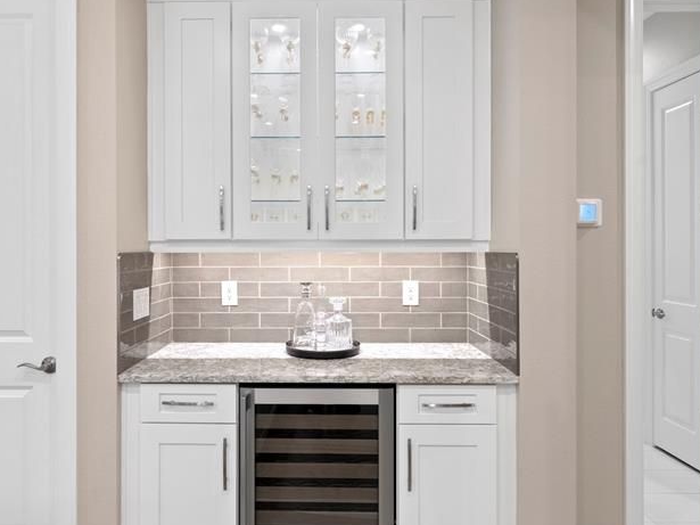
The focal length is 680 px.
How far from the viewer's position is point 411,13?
115 inches

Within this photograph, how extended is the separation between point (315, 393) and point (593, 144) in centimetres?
165

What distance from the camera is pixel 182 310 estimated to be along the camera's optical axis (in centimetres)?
335

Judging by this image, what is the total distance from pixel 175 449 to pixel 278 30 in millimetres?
1794

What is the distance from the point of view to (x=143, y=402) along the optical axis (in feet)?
8.65

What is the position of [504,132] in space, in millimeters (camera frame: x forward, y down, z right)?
(2769, -526, 624)

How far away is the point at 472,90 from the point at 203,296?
5.27 ft

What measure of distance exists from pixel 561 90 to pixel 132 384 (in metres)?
2.00

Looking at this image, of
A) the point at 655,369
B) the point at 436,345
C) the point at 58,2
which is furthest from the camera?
the point at 655,369

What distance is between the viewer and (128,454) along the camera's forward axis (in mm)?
2637

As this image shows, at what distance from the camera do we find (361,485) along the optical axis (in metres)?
2.66

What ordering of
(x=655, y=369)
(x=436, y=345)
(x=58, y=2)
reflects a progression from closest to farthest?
(x=58, y=2) < (x=436, y=345) < (x=655, y=369)

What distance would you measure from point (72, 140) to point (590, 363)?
2.38 m

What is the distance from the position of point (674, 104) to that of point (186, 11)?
3340 mm

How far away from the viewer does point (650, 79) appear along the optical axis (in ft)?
16.1

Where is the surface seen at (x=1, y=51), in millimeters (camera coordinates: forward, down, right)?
(2602, -826, -1367)

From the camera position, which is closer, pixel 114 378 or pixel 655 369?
pixel 114 378

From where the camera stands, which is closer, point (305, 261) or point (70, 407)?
point (70, 407)

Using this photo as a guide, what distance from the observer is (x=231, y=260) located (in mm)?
3341

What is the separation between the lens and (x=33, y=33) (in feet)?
8.55

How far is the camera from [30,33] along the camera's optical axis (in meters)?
2.61

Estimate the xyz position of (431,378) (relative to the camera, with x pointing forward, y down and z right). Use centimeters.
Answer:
(265, 45, 31)
